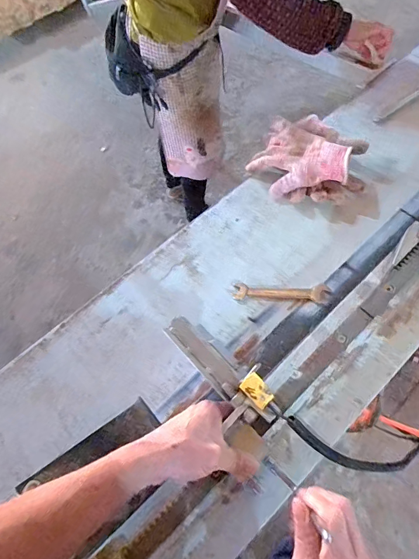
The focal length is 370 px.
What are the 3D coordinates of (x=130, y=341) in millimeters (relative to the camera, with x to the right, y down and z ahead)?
(-119, 92, 565)

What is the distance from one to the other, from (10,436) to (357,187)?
0.664m

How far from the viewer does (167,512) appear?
41.4 centimetres

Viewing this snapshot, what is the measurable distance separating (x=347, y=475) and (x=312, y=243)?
96.5 centimetres

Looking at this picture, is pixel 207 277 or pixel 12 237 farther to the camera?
pixel 12 237

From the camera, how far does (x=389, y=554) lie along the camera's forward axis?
1098 millimetres

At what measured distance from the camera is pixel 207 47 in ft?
3.249

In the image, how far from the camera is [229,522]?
46.1cm

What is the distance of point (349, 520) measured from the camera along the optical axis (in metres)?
0.322

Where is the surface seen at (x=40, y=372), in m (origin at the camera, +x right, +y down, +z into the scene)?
(-0.247, 0.136, 0.555)

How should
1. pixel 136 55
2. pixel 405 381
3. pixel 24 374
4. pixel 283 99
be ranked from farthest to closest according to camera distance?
1. pixel 283 99
2. pixel 405 381
3. pixel 136 55
4. pixel 24 374

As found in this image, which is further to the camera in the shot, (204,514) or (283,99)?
(283,99)

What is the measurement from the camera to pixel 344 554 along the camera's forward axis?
303 mm

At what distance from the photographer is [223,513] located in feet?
1.524

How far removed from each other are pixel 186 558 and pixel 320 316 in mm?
348

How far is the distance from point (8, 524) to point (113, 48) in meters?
1.048

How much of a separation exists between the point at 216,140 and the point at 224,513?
106.1 centimetres

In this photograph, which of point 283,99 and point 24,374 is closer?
point 24,374

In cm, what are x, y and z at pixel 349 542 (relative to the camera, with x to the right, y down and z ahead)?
(11.5, 21.5, 31.0)

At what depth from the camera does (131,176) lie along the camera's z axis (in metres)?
1.763

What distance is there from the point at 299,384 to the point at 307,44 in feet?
2.375

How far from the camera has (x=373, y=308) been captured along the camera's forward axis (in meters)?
0.498

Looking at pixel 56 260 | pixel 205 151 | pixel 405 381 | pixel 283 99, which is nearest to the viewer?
pixel 205 151
